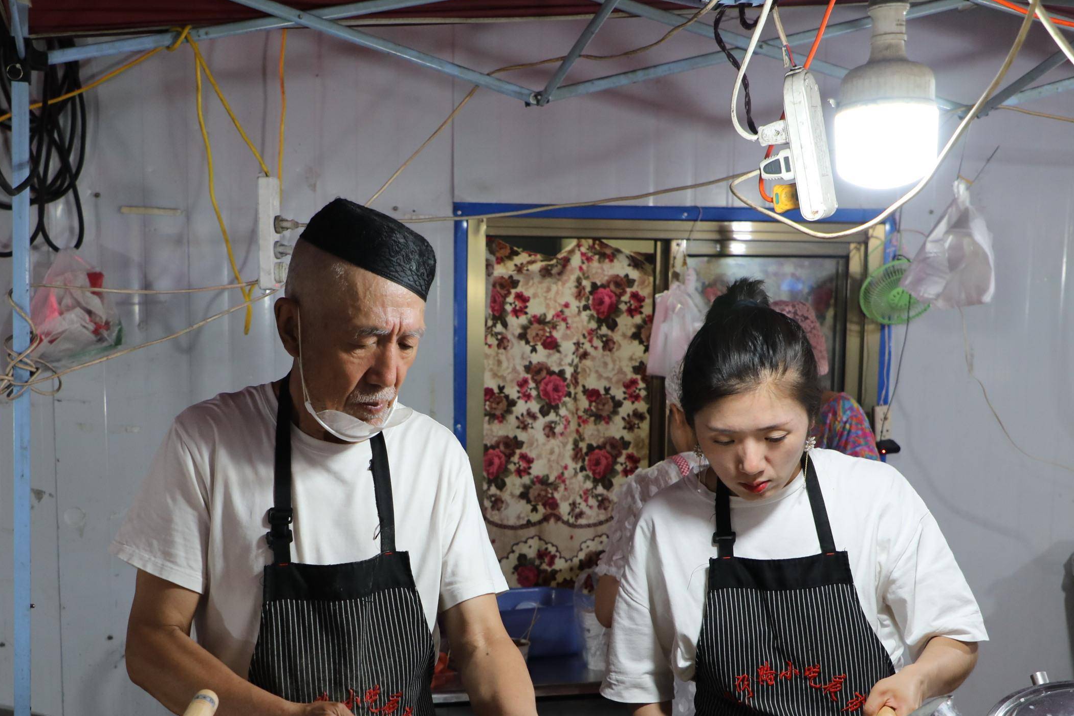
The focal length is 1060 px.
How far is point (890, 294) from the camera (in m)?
4.207
